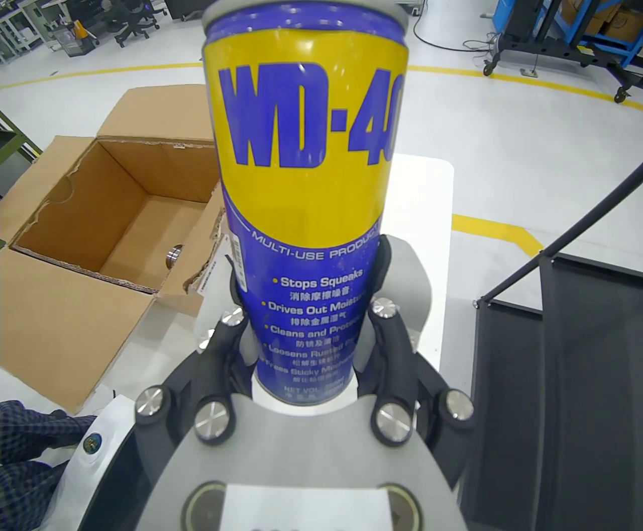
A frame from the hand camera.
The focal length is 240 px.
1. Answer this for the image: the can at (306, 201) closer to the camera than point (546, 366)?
Yes
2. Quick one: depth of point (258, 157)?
Approximately 2.5 in
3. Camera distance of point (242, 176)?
Approximately 2.7 in
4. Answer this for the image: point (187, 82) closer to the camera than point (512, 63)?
No
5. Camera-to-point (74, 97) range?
Approximately 97.2 in
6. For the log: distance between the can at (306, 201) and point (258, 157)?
Approximately 0.7 in
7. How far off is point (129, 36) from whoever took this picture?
Approximately 127.0 in
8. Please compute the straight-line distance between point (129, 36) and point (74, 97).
Approximately 64.8 in
